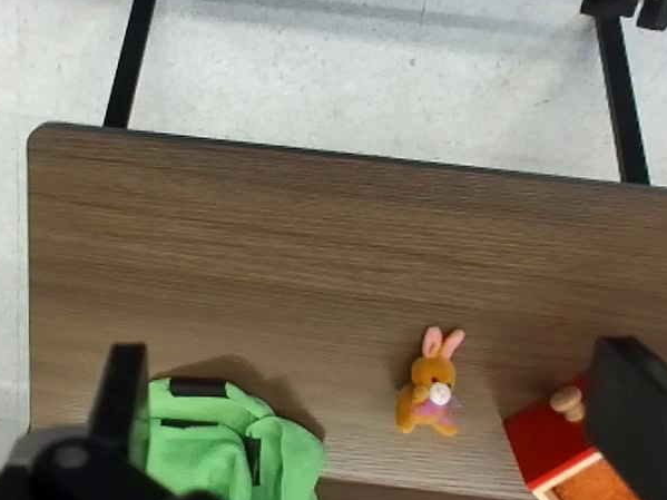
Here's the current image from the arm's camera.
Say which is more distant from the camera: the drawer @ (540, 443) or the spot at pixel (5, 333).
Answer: spot at pixel (5, 333)
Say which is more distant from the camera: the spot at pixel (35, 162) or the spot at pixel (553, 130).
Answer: spot at pixel (553, 130)
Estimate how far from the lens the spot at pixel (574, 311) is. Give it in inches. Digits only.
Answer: 27.5
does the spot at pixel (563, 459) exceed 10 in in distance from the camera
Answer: Yes
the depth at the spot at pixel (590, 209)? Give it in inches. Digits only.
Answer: 26.0
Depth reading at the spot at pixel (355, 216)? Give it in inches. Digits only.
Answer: 26.2
